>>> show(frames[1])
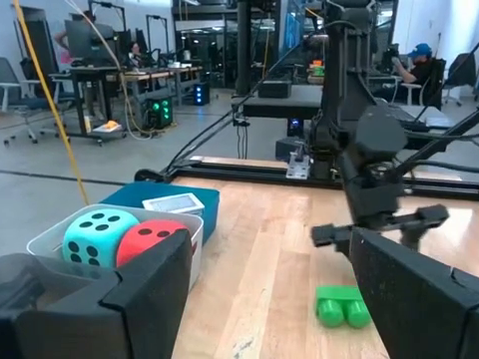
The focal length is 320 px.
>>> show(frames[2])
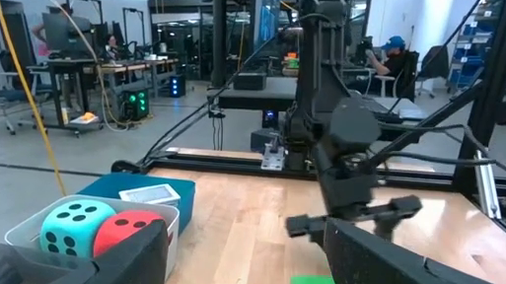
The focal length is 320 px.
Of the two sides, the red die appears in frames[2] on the left.
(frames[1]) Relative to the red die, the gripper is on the right.
